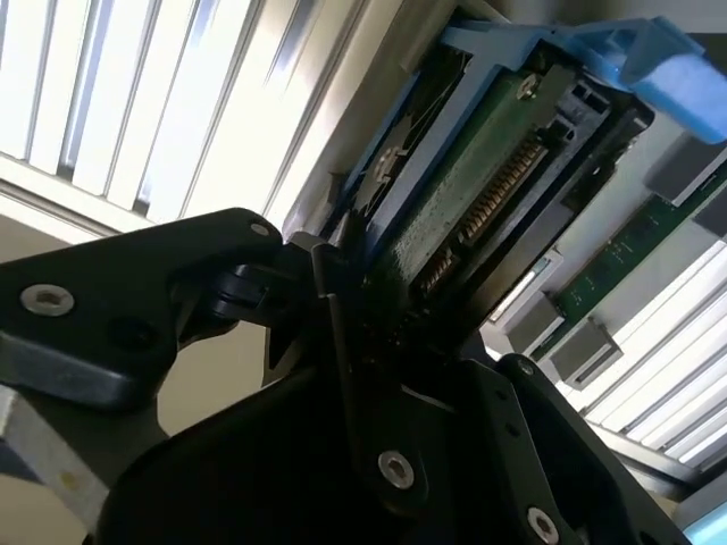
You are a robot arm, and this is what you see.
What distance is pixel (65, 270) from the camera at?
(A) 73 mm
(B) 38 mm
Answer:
(A)
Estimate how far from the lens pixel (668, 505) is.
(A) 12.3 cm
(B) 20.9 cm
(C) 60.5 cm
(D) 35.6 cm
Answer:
(D)
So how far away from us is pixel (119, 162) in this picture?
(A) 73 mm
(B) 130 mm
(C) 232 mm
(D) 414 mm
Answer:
(C)
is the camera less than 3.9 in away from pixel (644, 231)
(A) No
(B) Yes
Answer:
(A)
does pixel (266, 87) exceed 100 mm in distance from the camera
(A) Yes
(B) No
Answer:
(A)
